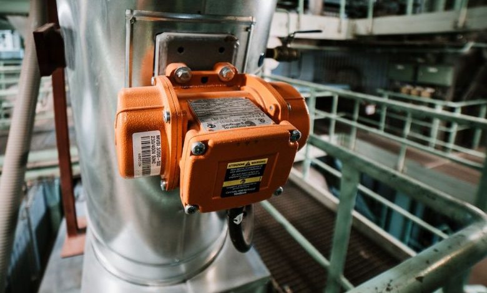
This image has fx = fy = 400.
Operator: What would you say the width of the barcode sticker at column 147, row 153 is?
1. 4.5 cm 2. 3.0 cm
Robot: 2.
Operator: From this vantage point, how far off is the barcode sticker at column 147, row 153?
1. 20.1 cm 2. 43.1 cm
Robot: 2.
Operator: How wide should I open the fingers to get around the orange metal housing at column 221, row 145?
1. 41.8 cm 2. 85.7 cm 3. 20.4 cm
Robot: 3.
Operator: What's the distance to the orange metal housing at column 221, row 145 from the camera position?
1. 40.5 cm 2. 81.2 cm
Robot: 1.
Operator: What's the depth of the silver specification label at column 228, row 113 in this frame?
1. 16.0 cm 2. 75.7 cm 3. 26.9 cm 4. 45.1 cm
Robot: 4.
